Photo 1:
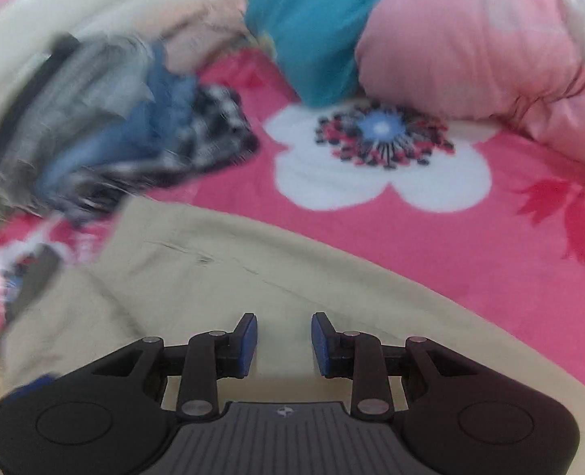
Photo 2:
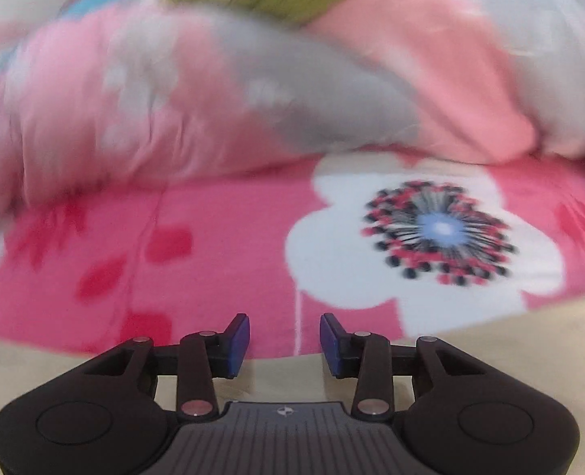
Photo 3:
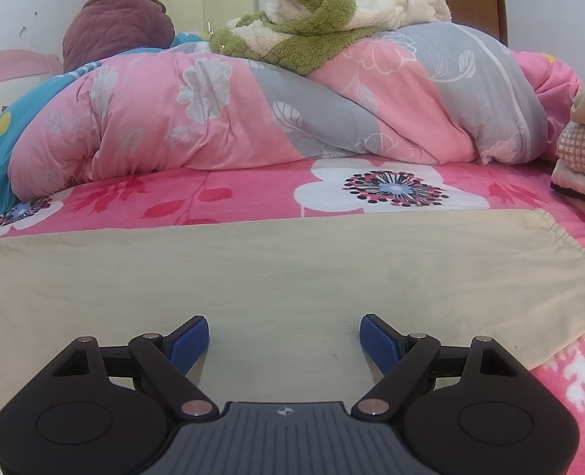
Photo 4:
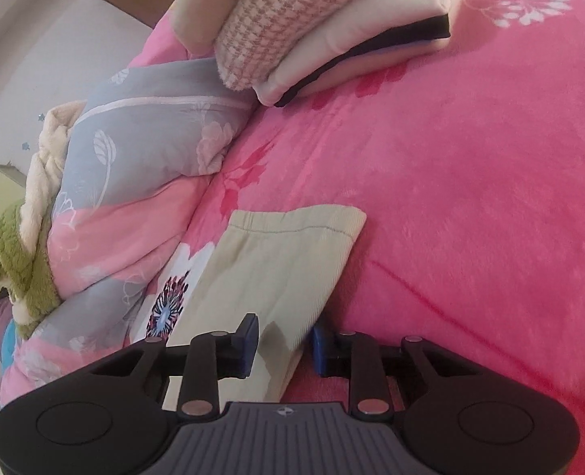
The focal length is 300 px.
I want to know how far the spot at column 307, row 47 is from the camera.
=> 24.0 centimeters
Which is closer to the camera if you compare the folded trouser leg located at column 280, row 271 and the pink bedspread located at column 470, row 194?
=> the pink bedspread
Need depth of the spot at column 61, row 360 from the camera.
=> 37.1 centimeters
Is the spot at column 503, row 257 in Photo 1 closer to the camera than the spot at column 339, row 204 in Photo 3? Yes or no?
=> yes
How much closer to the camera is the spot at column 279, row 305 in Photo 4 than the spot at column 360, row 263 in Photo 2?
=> 5.6 centimeters
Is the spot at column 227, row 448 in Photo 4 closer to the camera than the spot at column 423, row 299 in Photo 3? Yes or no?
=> yes
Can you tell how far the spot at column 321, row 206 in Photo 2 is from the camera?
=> 24.9 centimeters
